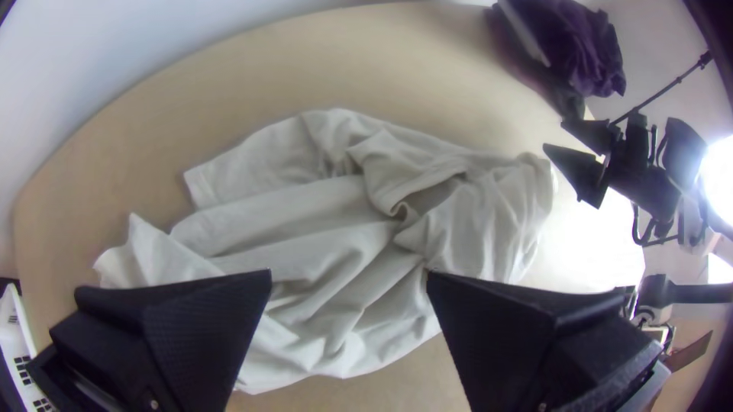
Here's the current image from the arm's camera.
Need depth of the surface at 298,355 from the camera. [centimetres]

17.9 centimetres

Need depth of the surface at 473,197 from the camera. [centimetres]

20.4 centimetres

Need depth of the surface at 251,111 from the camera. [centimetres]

26.6 centimetres

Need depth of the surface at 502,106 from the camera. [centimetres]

32.0 centimetres

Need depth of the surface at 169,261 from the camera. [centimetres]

20.2 centimetres

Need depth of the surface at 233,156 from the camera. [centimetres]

24.7 centimetres

